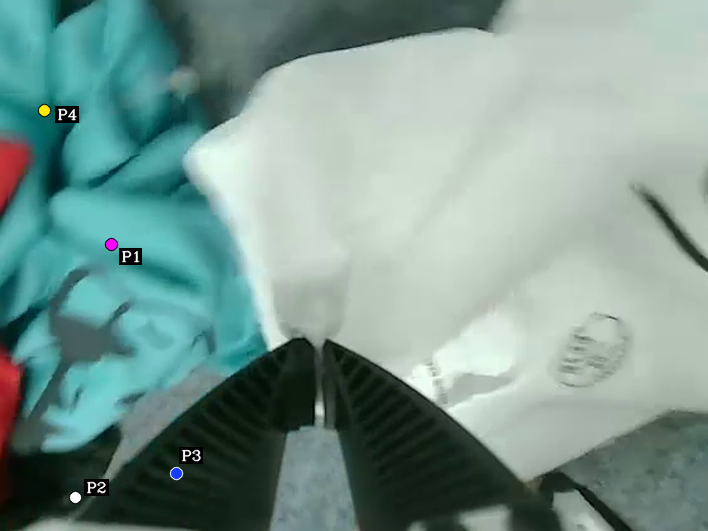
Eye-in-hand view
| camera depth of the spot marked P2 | 22.8 centimetres. |
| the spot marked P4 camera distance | 17.5 centimetres. |
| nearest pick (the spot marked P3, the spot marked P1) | The spot marked P3. |
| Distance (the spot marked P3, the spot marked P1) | 9.5 centimetres. |
